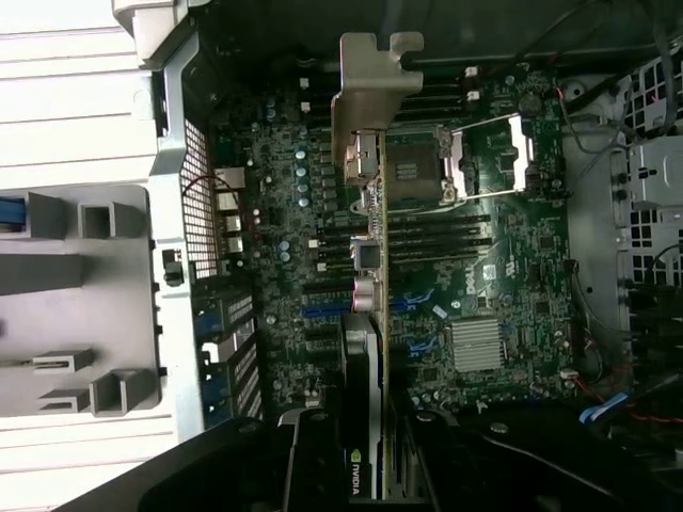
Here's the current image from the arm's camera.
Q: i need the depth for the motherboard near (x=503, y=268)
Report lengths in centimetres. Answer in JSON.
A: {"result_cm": 37.5}
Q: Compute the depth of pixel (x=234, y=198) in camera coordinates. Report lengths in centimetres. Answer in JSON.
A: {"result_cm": 31.5}
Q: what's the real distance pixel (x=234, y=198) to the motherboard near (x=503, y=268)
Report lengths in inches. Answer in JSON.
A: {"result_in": 9.4}
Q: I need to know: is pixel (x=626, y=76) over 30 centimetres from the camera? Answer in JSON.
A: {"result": true}
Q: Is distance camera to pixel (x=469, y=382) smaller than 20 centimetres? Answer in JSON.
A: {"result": false}
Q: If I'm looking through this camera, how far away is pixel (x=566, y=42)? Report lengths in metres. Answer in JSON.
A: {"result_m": 0.341}
